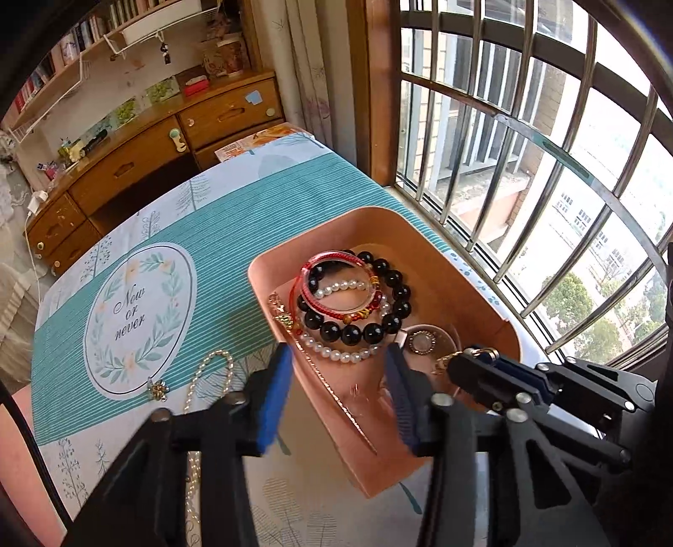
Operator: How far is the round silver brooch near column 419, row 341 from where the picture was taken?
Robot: 17.8 centimetres
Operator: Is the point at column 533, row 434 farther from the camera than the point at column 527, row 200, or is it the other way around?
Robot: the point at column 527, row 200
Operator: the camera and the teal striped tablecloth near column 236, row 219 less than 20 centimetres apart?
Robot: no
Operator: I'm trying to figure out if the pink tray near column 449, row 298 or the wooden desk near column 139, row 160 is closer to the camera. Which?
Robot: the pink tray
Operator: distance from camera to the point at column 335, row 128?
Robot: 81.9 centimetres
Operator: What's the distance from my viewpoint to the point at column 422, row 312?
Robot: 19.7 centimetres
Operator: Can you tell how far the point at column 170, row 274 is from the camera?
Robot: 25.2 centimetres
